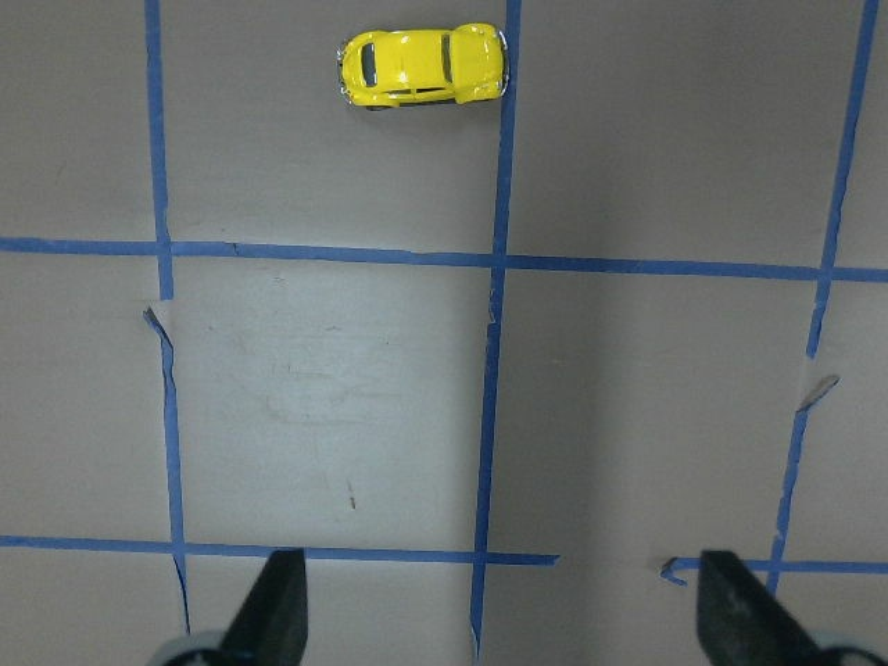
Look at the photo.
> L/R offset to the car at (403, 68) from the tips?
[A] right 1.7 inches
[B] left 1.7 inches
[B]
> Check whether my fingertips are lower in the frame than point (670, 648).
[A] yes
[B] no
[B]
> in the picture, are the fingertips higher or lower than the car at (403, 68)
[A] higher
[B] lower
[B]
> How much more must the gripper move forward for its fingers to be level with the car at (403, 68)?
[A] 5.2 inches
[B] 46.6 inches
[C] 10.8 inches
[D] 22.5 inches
[C]
